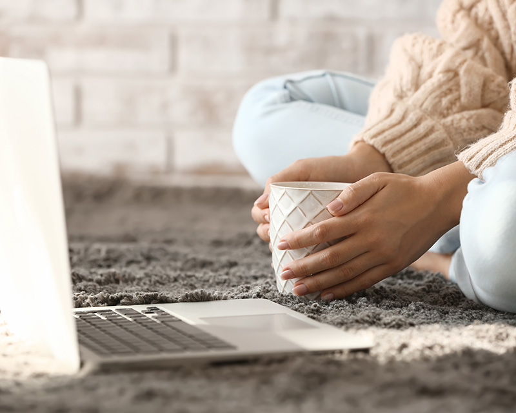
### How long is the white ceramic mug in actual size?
109 mm

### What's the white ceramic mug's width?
72 mm

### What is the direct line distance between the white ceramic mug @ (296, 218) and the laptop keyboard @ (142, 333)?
201 mm

